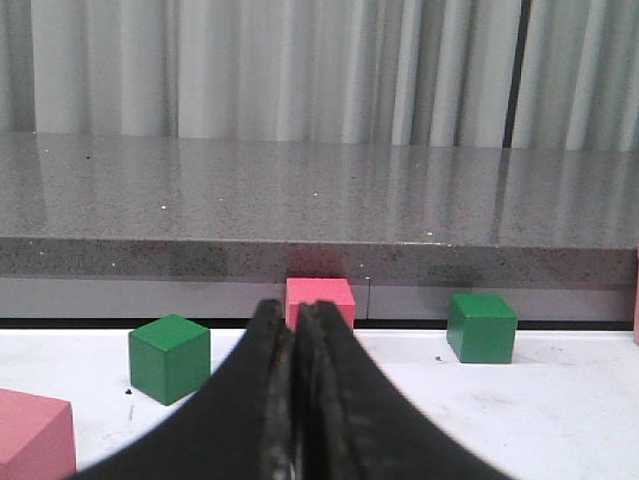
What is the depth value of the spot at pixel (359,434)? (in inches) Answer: I'd estimate 2.9 inches.
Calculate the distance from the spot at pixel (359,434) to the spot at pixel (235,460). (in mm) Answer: Close to 17 millimetres.
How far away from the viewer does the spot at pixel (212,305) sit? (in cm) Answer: It's roughly 59.6 centimetres from the lens.
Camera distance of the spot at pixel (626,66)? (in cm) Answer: Depth: 120.6 centimetres.
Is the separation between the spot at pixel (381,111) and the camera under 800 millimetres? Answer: no
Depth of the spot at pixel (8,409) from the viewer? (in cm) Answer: Roughly 35.8 centimetres.
